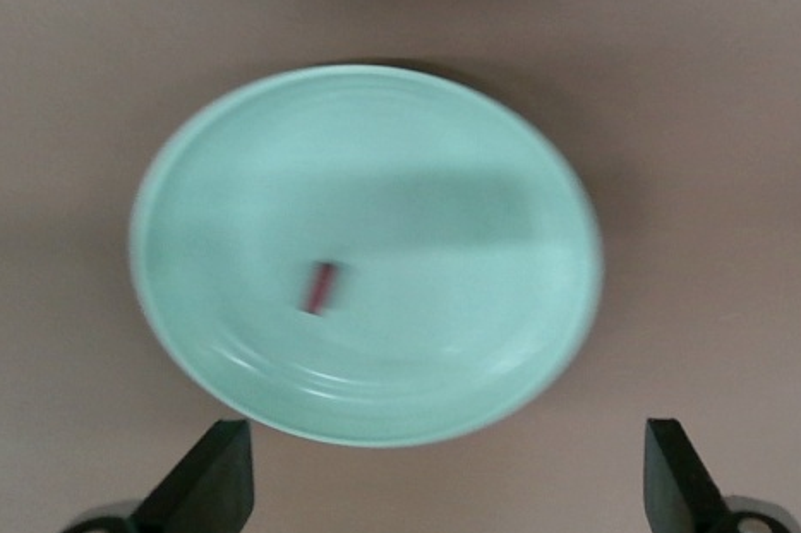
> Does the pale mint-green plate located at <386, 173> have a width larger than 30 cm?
No.
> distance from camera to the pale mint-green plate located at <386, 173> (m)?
That's 0.290 m.
